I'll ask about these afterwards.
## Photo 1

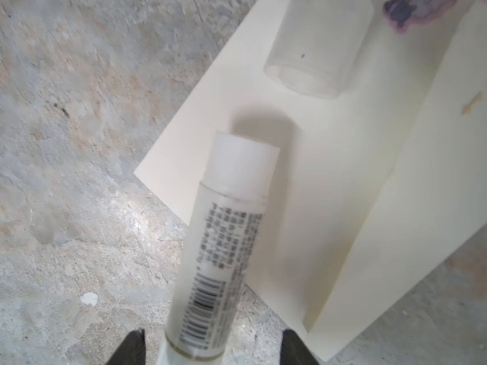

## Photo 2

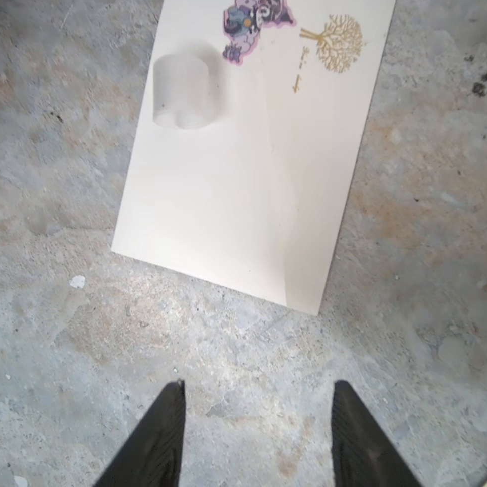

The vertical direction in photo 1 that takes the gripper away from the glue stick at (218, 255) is down.
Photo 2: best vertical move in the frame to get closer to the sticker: up
